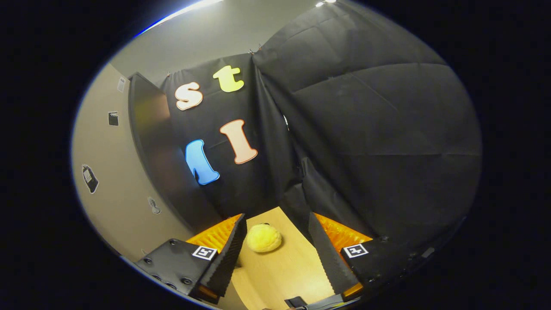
Input: Check whether the distance from the camera to point [289, 238] is below 20cm.
Output: Nope
Input: distance from camera to point [304, 130] (centimeters)?
Output: 79.4cm
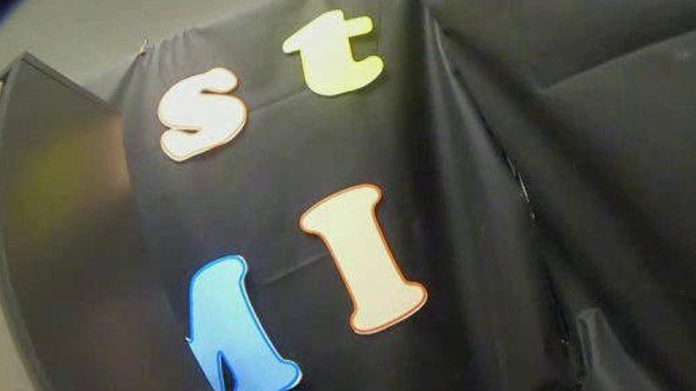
Input: Check whether the distance from the camera to point [643, 265] is below 30cm.
Output: Nope
Input: distance from camera to point [200, 216] (centimeters)?
Output: 88.3cm
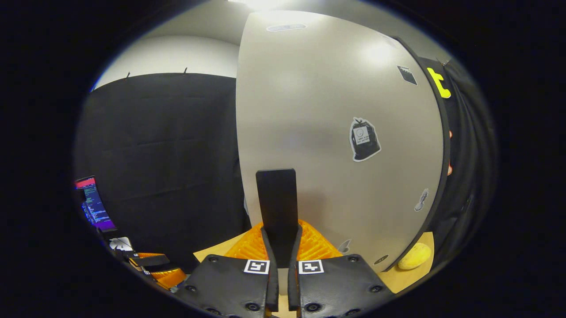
Input: Check whether the distance from the camera to the door at [336, 141] is below 28cm.
Output: Yep
Input: distance from camera to point [378, 172] (centimeters)?
Output: 13.2cm
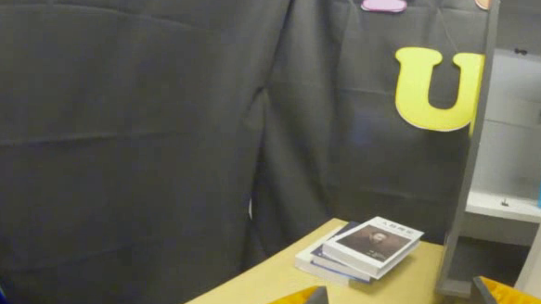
Input: Check whether the distance from the camera to the cabinet at [496, 112] is below 30cm.
Output: Nope
Input: distance from camera to point [250, 54] (centimeters)?
Output: 113.2cm
